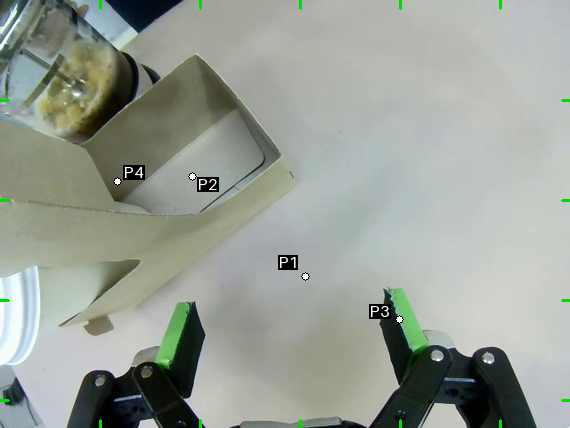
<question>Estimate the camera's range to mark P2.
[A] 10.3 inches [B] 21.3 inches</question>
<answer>[A]</answer>
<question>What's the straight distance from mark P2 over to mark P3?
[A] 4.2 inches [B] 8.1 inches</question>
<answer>[B]</answer>
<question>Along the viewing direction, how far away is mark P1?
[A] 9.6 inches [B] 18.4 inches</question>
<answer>[A]</answer>
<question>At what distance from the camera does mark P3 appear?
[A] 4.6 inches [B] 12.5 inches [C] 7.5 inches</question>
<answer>[A]</answer>
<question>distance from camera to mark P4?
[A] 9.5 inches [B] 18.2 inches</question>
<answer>[A]</answer>
